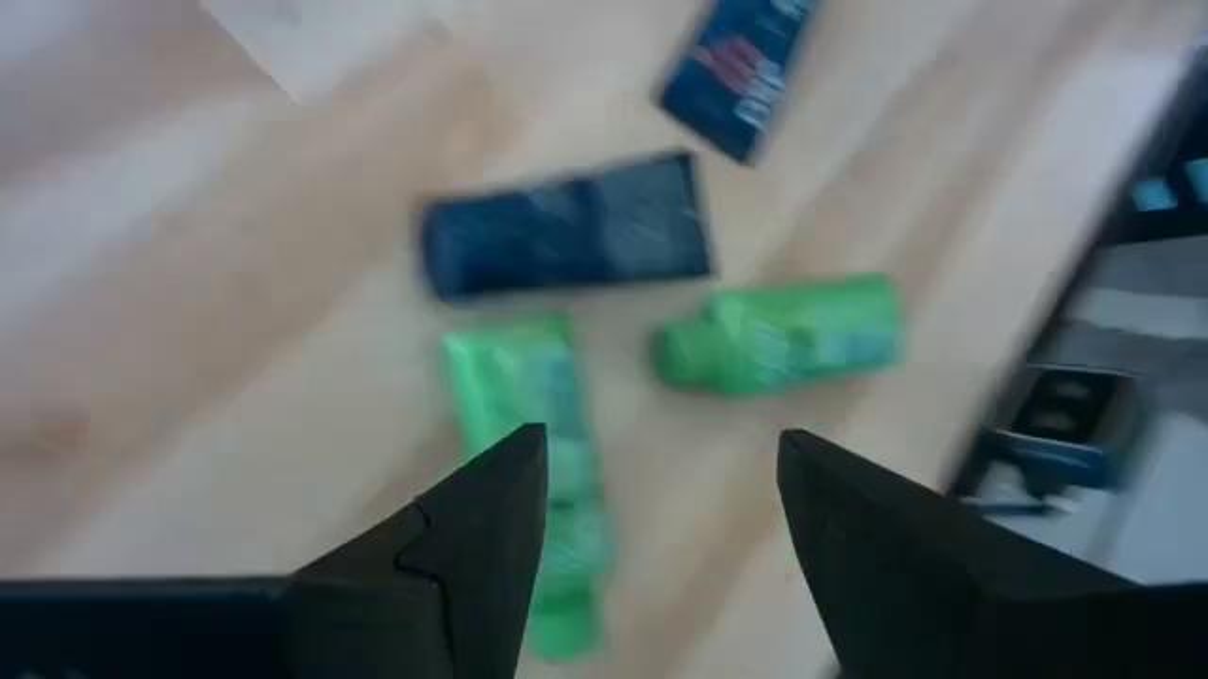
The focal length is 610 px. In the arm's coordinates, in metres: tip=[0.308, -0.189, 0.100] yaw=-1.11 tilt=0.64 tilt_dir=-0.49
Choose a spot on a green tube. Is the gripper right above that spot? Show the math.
Green tube: pixel (510, 361)
Where the gripper would land: (527, 417)
Error right in the image ≈ -0.004 m
Error up in the image ≈ 0.014 m
Image right, in the arm's axes = (cos(yaw), sin(yaw)) = (cos(-1.11), sin(-1.11)) = (0.445, -0.896)
Image up, in the arm's axes = (-sin(yaw), cos(yaw)) = (0.896, 0.445)
Move = error right · image right + error up · image up = -0.004 · (0.445, -0.896) + 0.014 · (0.896, 0.445) = (0.011, 0.010) m
Goal = tip + move = (0.308, -0.189) + (0.011, 0.010) = (0.319, -0.179) m
Distance to move = √(0.011² + 0.010²) = 0.015 m
Lined up (within 0.02 m)? 0.015 < 0.02, so yes
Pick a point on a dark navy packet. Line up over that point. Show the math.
Dark navy packet: pixel (601, 227)
Where the gripper would land: (527, 417)
Error right in the image ≈ 0.024 m
Error up in the image ≈ 0.053 m
Image right, in the arm's axes = (cos(yaw), sin(yaw)) = (cos(-1.11), sin(-1.11)) = (0.445, -0.896)
Image up, in the arm's axes = (-sin(yaw), cos(yaw)) = (0.896, 0.445)
Move = error right · image right + error up · image up = 0.024 · (0.445, -0.896) + 0.053 · (0.896, 0.445) = (0.058, 0.002) m
Goal = tip + move = (0.308, -0.189) + (0.058, 0.002) = (0.366, -0.187) m
Distance to move = √(0.058² + 0.002²) = 0.058 m
Lined up before moving (within 0.02 m)? 0.058 ≥ 0.02, so no
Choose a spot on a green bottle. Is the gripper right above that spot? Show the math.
Green bottle: pixel (782, 338)
Where the gripper would land: (527, 417)
Error right in the image ≈ 0.087 m
Error up in the image ≈ 0.020 m
Image right, in the arm's axes = (cos(yaw), sin(yaw)) = (cos(-1.11), sin(-1.11)) = (0.445, -0.896)
Image up, in the arm's axes = (-sin(yaw), cos(yaw)) = (0.896, 0.445)
Move = error right · image right + error up · image up = 0.087 · (0.445, -0.896) + 0.020 · (0.896, 0.445) = (0.057, -0.069) m
Goal = tip + move = (0.308, -0.189) + (0.057, -0.069) = (0.365, -0.258) m
Distance to move = √(0.057² + (-0.069)²) = 0.089 m
Lined up (within 0.02 m)? 0.089 ≥ 0.02, so no
